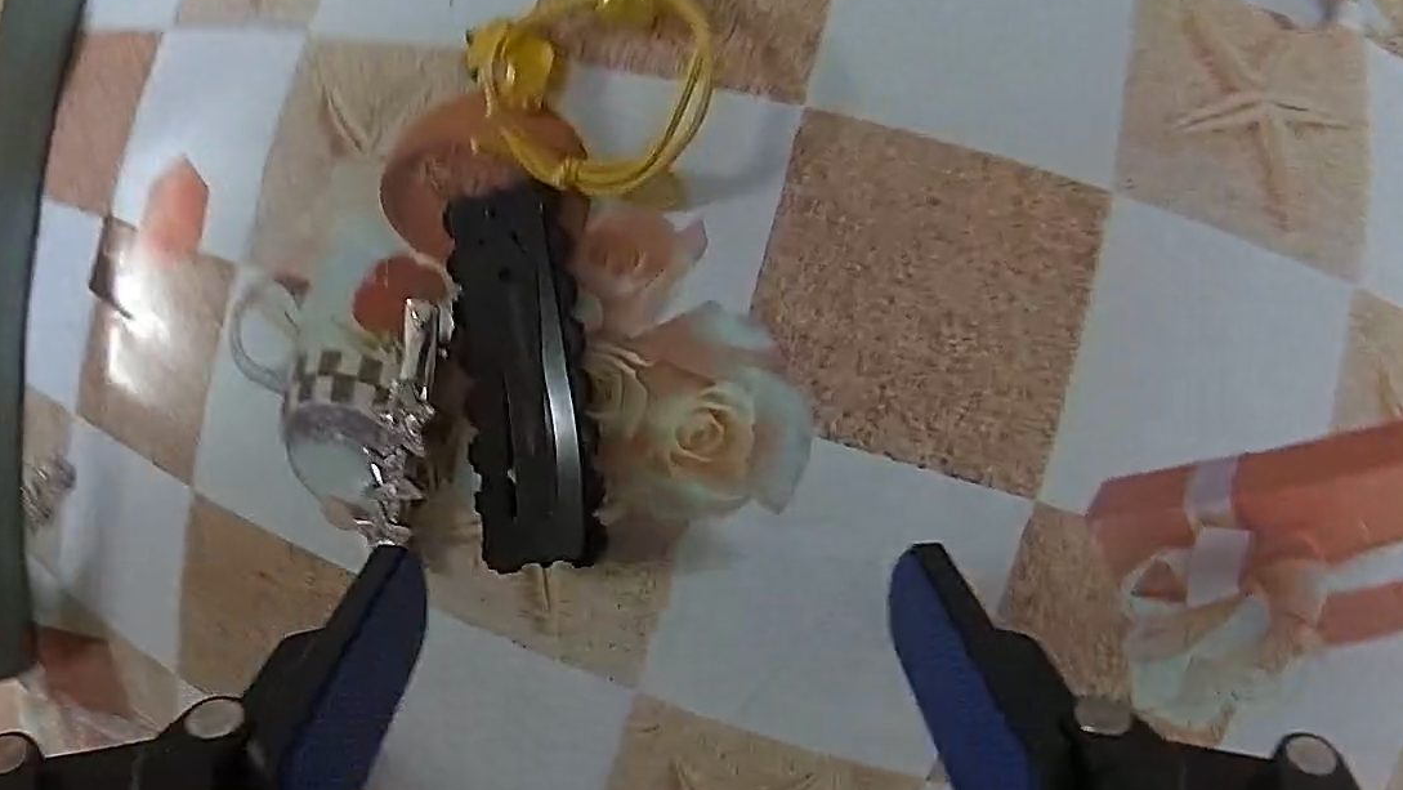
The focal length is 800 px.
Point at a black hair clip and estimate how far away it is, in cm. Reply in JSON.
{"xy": [522, 378], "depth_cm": 16.1}
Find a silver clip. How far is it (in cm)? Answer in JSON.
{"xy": [407, 429], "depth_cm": 16.7}
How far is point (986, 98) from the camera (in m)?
0.146
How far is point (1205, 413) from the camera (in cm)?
13.4
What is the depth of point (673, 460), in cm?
16.0
